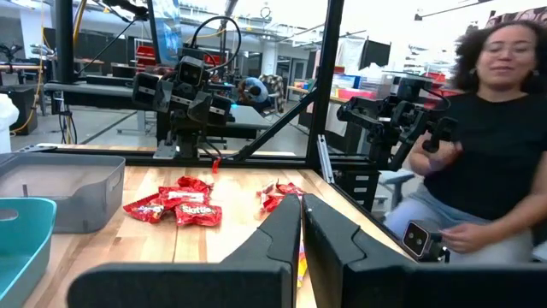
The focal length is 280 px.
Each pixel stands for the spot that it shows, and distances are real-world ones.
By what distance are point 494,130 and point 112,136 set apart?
372.9 cm

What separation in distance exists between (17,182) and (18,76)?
15.239ft

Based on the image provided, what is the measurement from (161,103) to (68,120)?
2.662 feet

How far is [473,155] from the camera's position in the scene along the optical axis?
2.640 ft

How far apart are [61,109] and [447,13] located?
4310 mm

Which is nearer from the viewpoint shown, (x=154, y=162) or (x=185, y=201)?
(x=185, y=201)

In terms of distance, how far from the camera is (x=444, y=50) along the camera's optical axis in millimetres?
3659

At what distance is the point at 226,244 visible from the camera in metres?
0.42

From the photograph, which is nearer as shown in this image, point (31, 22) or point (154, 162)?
point (154, 162)

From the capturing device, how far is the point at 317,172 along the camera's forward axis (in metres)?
0.81

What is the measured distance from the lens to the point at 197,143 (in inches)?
29.27

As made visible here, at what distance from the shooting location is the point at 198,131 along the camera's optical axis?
0.72 meters

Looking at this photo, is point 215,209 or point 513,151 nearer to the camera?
point 215,209

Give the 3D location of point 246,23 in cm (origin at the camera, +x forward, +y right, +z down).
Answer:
(390.6, -41.6, -188.4)

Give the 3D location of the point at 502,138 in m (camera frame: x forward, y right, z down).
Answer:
(0.765, 0.633, -0.052)

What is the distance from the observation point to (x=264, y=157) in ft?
2.70

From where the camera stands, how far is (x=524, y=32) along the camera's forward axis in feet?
2.46
